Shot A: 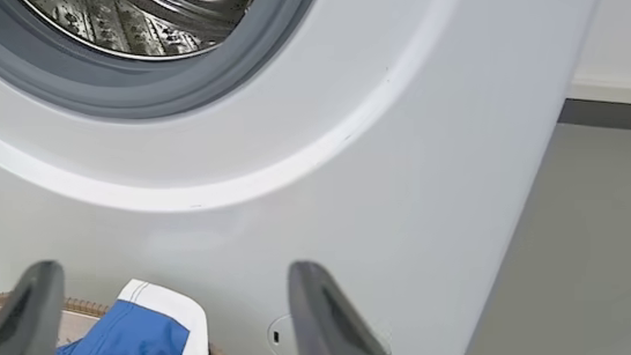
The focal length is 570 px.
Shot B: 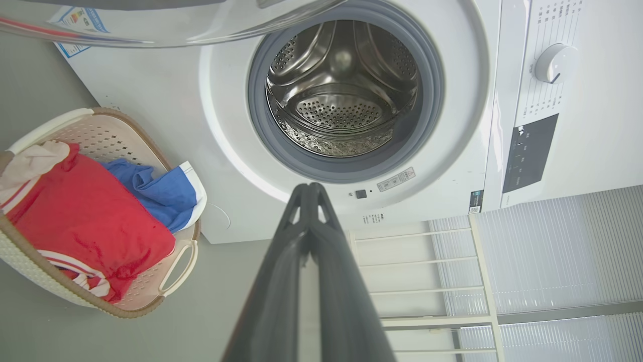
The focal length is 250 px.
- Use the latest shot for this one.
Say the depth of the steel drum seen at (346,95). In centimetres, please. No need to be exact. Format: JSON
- {"estimate_cm": 83}
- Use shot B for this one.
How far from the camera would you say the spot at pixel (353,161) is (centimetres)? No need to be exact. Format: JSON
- {"estimate_cm": 54}
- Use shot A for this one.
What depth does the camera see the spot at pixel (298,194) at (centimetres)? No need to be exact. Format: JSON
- {"estimate_cm": 43}
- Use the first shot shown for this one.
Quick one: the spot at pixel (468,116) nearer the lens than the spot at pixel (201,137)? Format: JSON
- {"estimate": true}
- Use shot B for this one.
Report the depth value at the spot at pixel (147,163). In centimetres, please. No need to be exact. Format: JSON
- {"estimate_cm": 45}
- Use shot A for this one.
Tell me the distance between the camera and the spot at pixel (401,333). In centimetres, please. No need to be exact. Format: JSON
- {"estimate_cm": 51}
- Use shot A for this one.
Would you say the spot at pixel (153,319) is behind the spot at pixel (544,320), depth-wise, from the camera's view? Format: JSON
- {"estimate": false}
